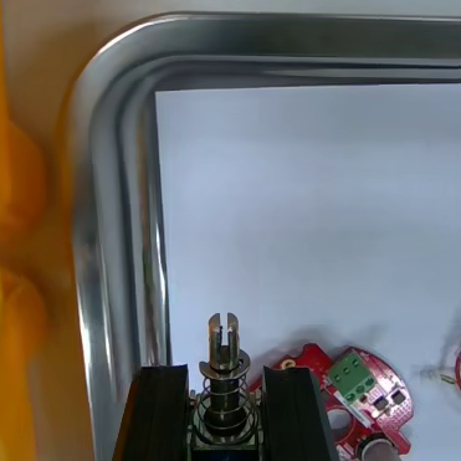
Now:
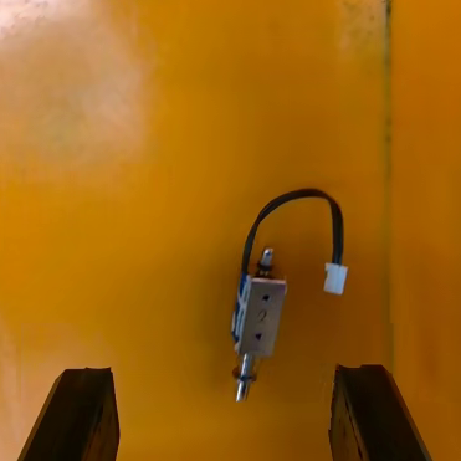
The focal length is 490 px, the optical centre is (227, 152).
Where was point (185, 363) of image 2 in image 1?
out of view
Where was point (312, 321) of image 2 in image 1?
out of view
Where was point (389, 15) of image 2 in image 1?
out of view
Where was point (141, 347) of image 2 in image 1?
out of view
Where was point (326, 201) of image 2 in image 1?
out of view
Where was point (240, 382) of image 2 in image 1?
out of view
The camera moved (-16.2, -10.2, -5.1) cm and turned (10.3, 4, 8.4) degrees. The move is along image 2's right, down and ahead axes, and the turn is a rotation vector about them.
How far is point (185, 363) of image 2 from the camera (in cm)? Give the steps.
Match in image 1: out of view, so can't triangulate
Depth by eye ≈ 19.1 cm
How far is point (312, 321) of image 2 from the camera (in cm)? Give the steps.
Match in image 1: out of view, so can't triangulate
Depth by eye ≈ 19.8 cm
